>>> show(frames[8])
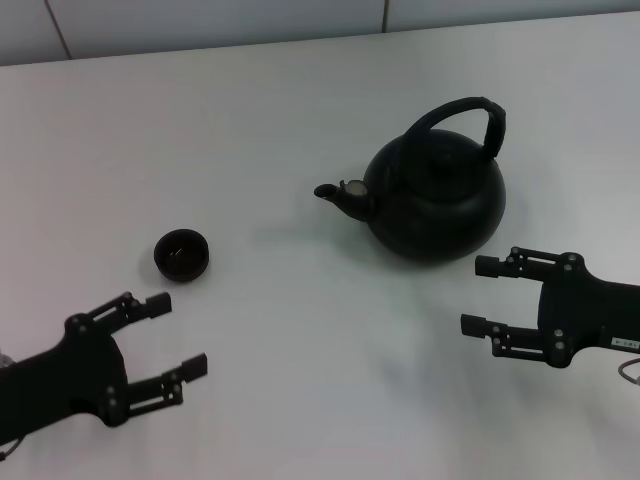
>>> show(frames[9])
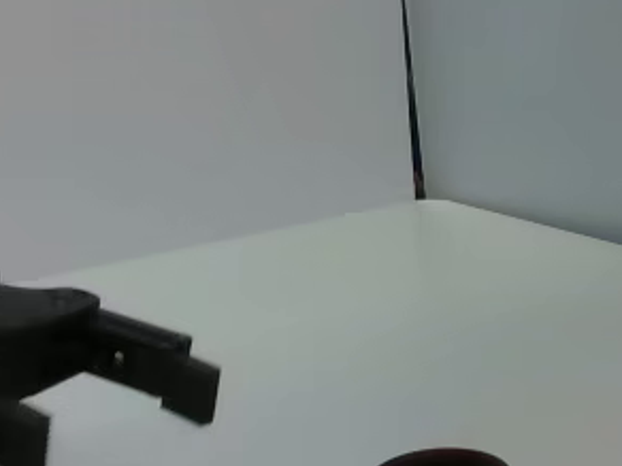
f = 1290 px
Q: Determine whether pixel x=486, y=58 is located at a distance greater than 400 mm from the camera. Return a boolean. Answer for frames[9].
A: true
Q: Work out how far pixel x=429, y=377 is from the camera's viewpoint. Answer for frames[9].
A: 625 mm
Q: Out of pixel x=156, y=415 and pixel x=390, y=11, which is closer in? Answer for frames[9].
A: pixel x=156, y=415
